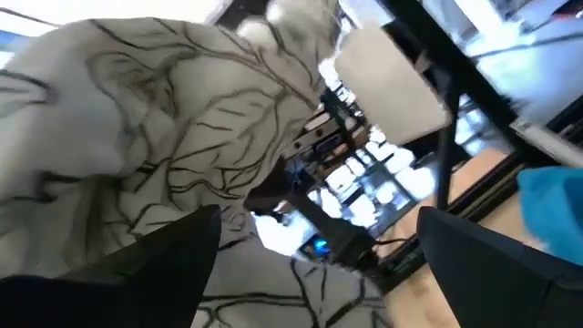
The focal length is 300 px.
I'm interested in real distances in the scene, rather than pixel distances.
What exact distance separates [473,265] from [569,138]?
0.60 m

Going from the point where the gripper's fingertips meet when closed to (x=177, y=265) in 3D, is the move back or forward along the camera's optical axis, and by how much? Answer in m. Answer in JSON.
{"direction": "back", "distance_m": 0.036}

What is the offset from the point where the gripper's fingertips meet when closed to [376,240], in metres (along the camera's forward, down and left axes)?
(0.471, 0.127, -0.152)

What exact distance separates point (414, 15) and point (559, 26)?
9.745ft

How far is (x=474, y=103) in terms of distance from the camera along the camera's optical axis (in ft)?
1.58

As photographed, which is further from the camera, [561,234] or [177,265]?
[561,234]

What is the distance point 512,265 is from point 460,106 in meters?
0.50

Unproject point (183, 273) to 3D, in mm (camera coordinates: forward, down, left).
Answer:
(77, 28, 29)

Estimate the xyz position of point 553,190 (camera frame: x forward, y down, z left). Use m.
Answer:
(0.354, 0.029, -0.315)

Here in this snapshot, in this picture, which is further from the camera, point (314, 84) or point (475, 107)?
point (475, 107)

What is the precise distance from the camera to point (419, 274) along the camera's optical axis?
0.55 metres

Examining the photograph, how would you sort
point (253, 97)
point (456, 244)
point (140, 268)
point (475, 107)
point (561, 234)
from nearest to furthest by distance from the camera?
point (140, 268) < point (456, 244) < point (253, 97) < point (561, 234) < point (475, 107)

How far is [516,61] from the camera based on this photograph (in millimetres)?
2567

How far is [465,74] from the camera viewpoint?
1.538ft

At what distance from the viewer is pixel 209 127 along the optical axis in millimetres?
133

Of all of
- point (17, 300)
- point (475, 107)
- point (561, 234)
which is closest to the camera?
point (17, 300)

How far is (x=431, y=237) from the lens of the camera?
97 mm

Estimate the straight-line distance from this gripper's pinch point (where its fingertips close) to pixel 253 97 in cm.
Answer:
6.7

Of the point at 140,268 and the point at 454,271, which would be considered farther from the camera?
the point at 454,271

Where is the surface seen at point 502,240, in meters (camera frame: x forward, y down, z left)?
(0.076, 0.019, -0.054)

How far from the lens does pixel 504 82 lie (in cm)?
247.3

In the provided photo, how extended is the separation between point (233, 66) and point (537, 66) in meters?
2.94

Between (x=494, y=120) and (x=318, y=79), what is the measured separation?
0.46m

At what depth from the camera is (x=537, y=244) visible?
0.41 metres

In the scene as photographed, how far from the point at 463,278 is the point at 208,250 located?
0.07 meters

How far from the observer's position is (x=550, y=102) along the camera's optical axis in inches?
72.49

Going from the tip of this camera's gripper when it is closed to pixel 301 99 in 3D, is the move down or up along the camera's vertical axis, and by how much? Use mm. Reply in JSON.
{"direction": "up", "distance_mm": 54}
